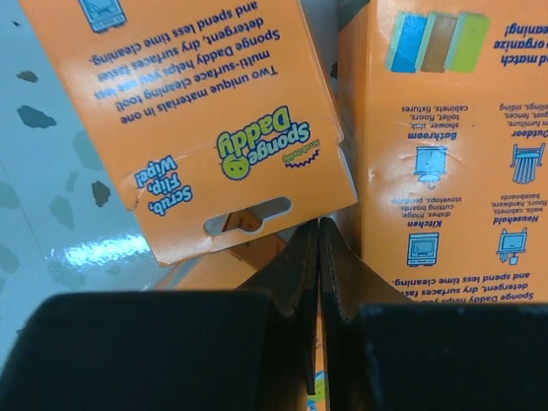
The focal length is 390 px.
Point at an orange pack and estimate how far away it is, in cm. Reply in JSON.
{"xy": [177, 41], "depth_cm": 10.3}
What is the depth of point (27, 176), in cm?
17.7
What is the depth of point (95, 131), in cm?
10.9
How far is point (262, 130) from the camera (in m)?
0.112
